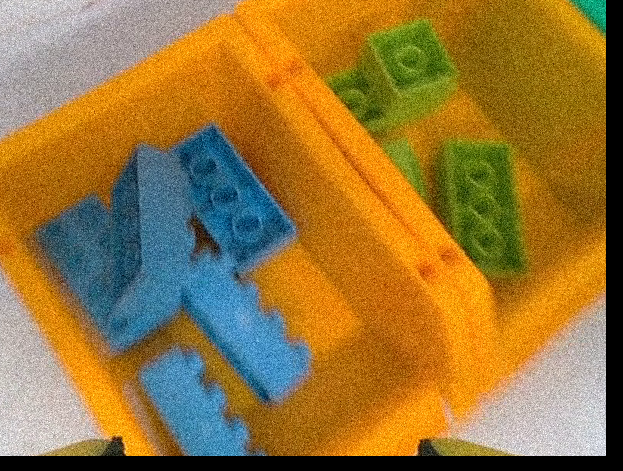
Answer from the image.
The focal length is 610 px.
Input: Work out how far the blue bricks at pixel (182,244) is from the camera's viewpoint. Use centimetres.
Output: It's 22.7 cm away.
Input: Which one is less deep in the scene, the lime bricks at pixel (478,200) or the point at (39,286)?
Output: The point at (39,286), it seems.
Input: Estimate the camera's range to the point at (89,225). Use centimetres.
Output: Close to 25.5 cm.
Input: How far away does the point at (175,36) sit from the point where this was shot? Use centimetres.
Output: That's 31.5 cm.
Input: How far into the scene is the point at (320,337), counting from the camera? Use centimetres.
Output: It's about 27.4 cm away.
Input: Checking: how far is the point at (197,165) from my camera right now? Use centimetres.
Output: Somewhere near 26.7 cm.
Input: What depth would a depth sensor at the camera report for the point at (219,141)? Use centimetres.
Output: 27.0 cm.
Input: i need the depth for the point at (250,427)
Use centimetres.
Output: It's roughly 25.8 cm from the lens.
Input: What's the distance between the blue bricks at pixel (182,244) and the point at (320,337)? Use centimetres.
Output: Just about 8.3 cm.
